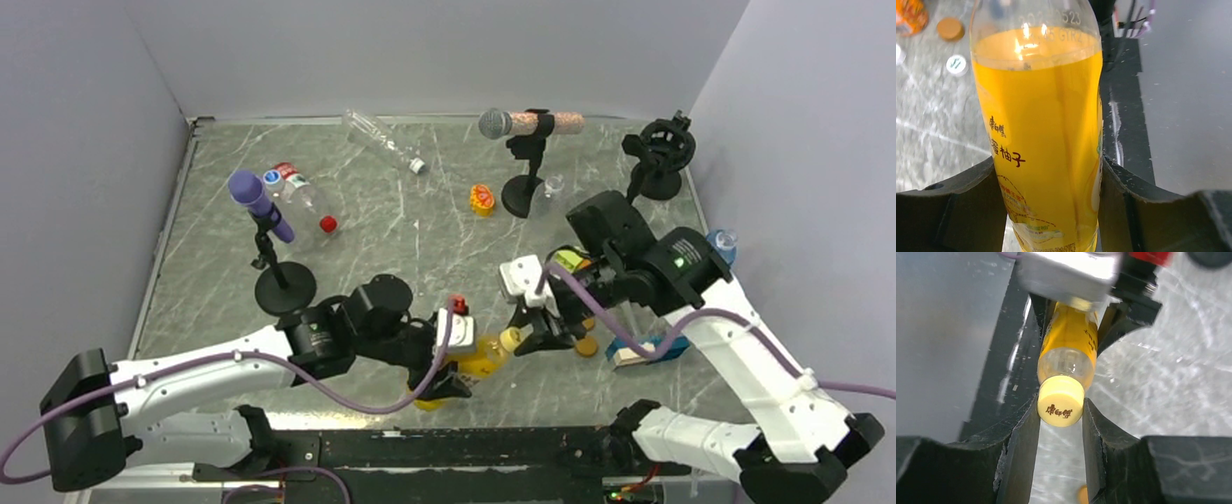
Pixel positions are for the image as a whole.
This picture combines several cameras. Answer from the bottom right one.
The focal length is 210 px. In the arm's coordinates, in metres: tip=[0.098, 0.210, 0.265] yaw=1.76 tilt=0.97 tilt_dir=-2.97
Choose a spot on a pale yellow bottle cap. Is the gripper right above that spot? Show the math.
Pale yellow bottle cap: at (1060, 401)
Spot straight below the gripper: (1060, 402)
Offset right in the image ≈ 0.000 m
Offset up in the image ≈ 0.002 m
Image right, in the arm's axes = (cos(yaw), sin(yaw)) = (cos(1.76), sin(1.76)) = (-0.188, 0.982)
Image up, in the arm's axes = (-sin(yaw), cos(yaw)) = (-0.982, -0.188)
Move = offset right × image right + offset up × image up = 0.000 × (-0.188, 0.982) + 0.002 × (-0.982, -0.188) = (-0.002, 0.000) m
New position = tip + move = (0.098, 0.210) + (-0.002, 0.000) = (0.096, 0.210) m
Distance to move = √((-0.002)² + 0.000²) = 0.002 m
Lined up (within 0.02 m)? 0.002 < 0.02, so yes
